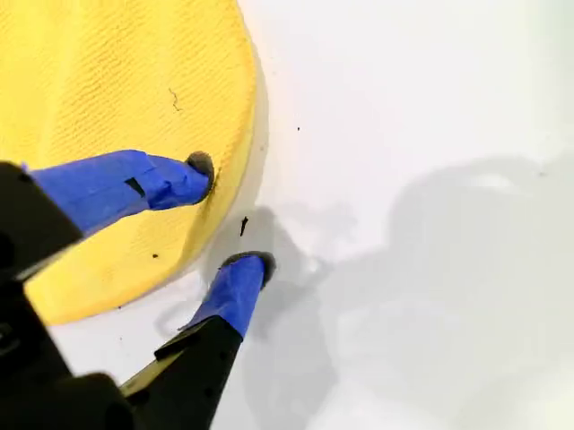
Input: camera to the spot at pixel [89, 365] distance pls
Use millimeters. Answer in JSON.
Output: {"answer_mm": 226}
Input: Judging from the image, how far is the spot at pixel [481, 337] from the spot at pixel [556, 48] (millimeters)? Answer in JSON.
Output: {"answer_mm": 106}
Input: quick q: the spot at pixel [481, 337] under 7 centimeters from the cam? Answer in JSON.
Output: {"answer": false}
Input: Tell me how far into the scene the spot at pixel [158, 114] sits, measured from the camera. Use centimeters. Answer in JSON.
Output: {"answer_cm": 17.4}
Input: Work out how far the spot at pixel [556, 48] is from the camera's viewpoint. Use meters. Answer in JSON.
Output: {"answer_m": 0.134}
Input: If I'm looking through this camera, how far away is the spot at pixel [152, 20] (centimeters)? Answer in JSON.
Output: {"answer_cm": 16.7}
